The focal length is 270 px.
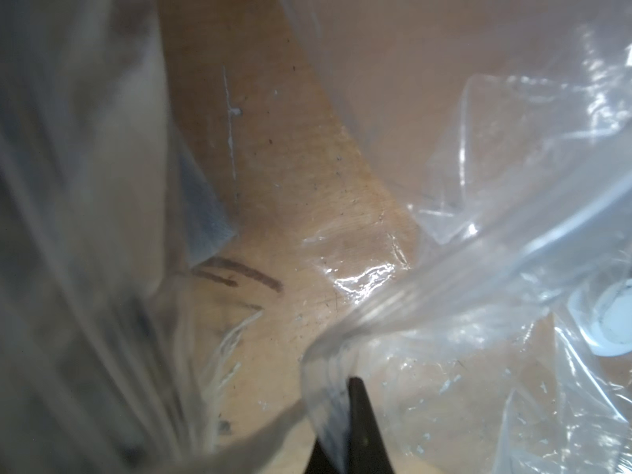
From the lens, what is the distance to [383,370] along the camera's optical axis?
16.7 centimetres

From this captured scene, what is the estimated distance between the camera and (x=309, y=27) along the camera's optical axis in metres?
0.11

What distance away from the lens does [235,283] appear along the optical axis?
141mm

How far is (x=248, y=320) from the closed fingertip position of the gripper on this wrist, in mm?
69

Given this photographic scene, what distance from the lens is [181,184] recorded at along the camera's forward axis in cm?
12.7

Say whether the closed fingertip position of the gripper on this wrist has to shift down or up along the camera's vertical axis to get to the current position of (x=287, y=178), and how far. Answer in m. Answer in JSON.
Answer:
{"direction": "up", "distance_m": 0.077}

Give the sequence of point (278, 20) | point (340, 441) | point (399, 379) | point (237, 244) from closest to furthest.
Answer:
point (340, 441)
point (278, 20)
point (237, 244)
point (399, 379)

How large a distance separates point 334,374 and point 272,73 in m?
0.15

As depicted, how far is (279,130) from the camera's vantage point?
0.12 meters

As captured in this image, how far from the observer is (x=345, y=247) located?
0.14 meters

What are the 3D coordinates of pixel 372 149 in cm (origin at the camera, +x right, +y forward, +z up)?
(2.8, 12.8, 4.0)

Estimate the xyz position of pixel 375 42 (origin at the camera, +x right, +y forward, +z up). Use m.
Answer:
(0.026, 0.115, 0.080)

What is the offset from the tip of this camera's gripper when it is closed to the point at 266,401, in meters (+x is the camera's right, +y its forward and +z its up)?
(-0.037, 0.068, -0.042)

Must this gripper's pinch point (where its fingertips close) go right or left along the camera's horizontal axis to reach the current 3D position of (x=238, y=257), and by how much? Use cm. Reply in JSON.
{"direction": "left", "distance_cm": 4.7}

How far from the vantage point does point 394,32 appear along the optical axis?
4.48 inches

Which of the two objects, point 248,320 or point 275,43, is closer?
point 275,43

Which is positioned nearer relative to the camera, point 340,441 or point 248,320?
point 340,441

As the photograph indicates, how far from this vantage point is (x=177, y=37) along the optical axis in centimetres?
11.2

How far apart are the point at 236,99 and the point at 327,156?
46 millimetres

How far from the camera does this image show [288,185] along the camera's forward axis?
130 mm

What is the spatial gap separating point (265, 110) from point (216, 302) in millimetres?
93

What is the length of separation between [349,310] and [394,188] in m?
0.07

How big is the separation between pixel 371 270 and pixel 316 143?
0.07m

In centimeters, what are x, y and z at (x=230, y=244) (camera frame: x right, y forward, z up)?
(-4.2, 13.6, -0.3)

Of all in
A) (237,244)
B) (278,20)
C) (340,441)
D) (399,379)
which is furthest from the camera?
(399,379)

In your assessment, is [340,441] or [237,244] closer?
[340,441]
